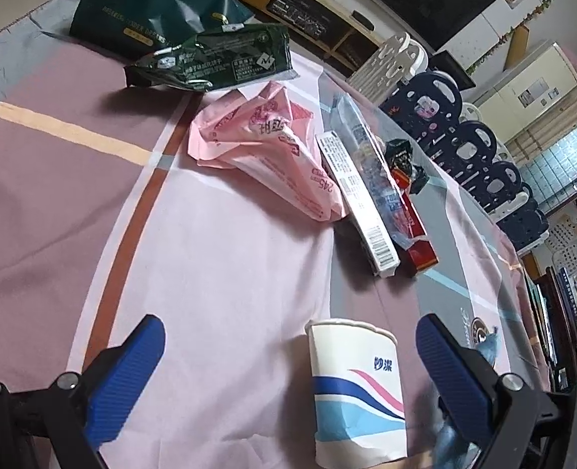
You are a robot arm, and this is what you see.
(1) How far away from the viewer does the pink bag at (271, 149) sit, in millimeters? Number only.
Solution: 207
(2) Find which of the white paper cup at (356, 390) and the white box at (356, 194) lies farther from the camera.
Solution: white box
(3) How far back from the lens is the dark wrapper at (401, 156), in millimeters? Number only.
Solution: 349
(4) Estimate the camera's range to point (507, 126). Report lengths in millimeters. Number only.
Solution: 2069
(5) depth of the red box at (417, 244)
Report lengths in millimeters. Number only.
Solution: 263
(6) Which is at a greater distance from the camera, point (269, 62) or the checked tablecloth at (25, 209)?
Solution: point (269, 62)
